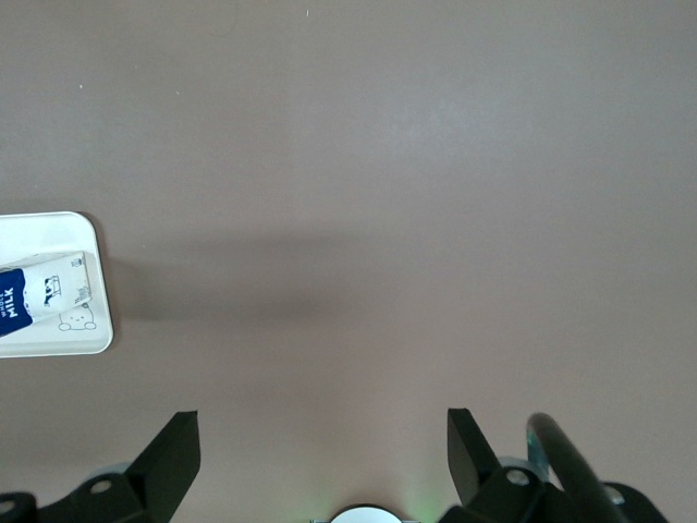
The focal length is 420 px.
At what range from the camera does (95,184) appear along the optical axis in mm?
605

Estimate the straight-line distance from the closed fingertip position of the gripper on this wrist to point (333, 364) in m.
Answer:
0.50

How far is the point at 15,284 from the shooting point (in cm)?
50.7

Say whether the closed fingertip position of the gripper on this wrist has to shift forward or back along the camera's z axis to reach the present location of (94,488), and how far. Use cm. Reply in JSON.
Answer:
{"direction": "back", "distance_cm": 6.2}

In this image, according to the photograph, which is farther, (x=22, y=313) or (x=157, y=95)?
(x=157, y=95)

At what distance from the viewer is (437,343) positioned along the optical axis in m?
0.64

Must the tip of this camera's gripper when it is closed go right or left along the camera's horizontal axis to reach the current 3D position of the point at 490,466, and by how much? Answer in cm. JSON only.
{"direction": "right", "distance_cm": 4.9}

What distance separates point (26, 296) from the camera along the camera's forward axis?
0.52 meters

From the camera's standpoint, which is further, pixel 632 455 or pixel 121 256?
pixel 632 455

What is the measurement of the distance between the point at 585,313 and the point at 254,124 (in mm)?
551

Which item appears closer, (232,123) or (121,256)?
(232,123)

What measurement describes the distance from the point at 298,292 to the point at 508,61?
0.43 metres

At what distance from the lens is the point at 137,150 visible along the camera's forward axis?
1.946 feet

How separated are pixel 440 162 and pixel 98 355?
0.60 meters

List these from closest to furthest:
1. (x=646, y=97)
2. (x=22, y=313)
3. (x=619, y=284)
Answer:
(x=22, y=313)
(x=646, y=97)
(x=619, y=284)

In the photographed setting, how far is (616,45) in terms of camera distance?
1.784 feet

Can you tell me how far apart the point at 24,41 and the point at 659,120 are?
0.86m

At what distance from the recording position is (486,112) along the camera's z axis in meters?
0.57

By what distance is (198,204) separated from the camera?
0.61 m

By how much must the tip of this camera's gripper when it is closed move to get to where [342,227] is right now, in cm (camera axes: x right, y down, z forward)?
(-0.2, -11.1, 44.3)

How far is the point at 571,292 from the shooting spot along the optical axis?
0.62 meters

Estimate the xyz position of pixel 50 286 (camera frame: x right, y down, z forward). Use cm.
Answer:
(-40.0, 3.0, 55.5)

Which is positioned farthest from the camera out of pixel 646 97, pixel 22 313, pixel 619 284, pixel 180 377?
pixel 180 377

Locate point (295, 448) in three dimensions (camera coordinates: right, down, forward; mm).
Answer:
(-91, 303, 686)

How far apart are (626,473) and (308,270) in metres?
0.61

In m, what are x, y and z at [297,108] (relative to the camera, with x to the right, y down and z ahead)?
(-0.073, -0.211, 0.574)

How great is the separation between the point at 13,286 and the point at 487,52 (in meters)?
0.66
